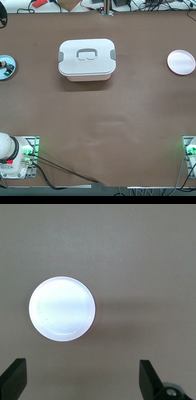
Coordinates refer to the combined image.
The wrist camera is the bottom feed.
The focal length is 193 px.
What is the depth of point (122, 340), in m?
0.574
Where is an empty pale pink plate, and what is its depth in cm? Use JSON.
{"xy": [62, 308], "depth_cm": 55.3}
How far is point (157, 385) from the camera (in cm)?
11.4
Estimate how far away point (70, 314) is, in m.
0.554
